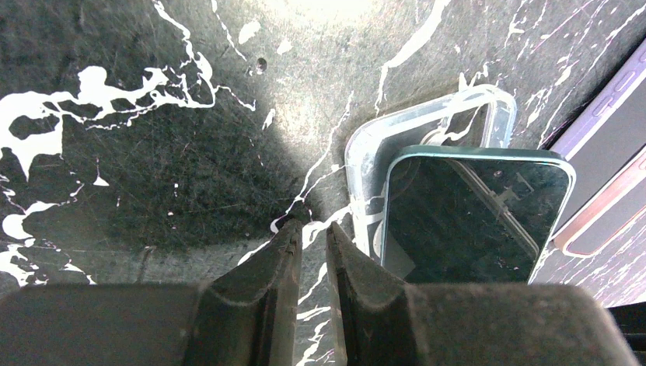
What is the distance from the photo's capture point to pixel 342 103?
0.122 m

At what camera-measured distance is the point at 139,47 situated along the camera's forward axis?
8.7 cm

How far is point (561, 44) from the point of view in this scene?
150mm

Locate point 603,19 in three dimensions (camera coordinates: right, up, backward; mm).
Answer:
(125, 73, -151)

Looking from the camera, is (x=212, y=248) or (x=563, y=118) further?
(x=563, y=118)

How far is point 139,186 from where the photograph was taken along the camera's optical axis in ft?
0.358

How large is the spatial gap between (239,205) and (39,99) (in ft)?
0.225

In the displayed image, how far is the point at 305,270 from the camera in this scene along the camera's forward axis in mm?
171

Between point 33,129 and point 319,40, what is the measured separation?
84mm

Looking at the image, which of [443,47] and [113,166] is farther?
[443,47]

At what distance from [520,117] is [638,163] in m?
0.147

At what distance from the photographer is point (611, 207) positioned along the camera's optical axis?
0.256 metres

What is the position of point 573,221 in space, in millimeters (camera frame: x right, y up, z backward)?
(197, -31, -264)

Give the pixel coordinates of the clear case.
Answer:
[365, 159]

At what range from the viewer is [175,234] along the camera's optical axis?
4.95 inches

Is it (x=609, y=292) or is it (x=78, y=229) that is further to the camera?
(x=609, y=292)

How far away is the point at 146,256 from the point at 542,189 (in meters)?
0.156

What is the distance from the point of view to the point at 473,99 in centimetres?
14.7
